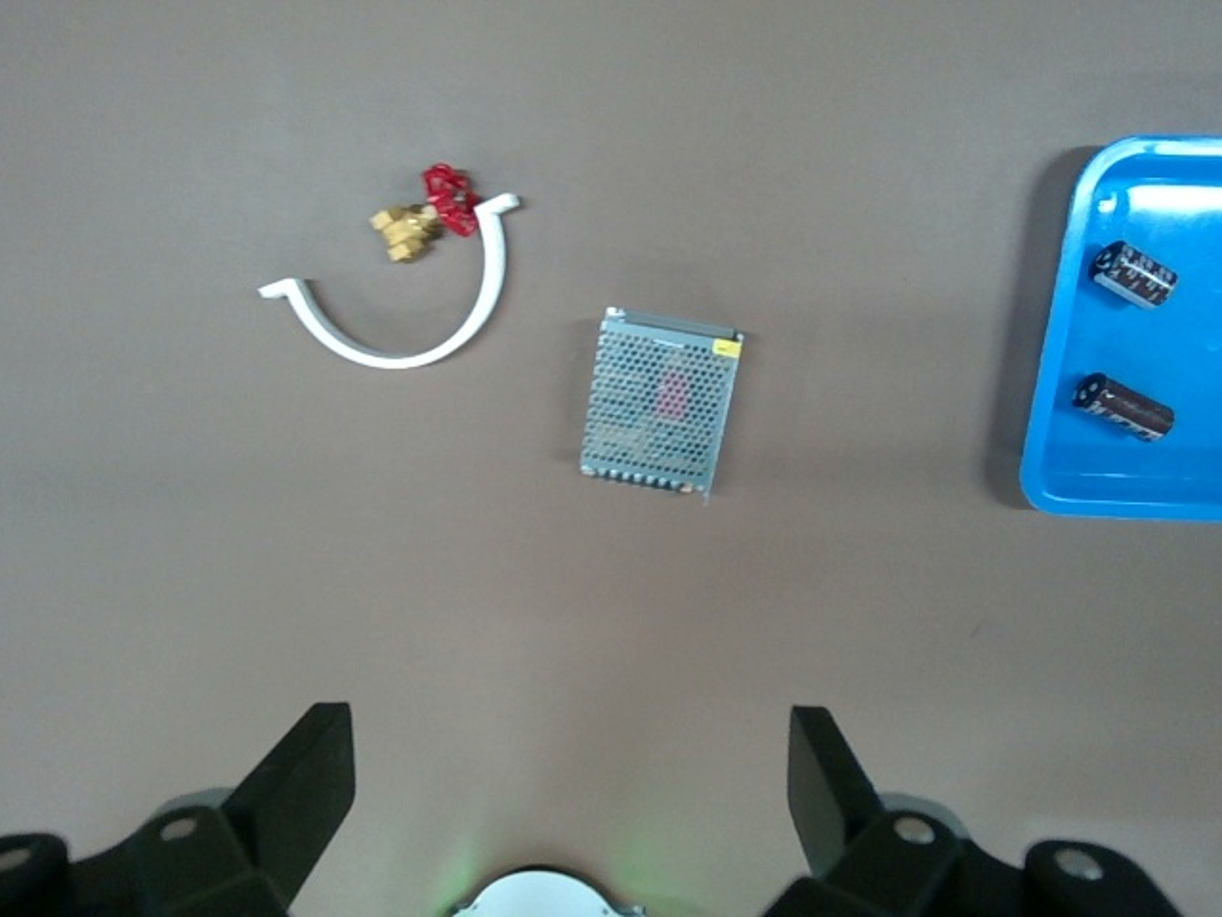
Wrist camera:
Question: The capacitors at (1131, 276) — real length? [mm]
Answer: About 53 mm.

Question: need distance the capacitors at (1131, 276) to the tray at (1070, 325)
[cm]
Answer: About 5.1 cm.

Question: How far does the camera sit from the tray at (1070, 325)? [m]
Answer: About 0.543 m.

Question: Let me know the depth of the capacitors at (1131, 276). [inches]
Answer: About 19.8 in.

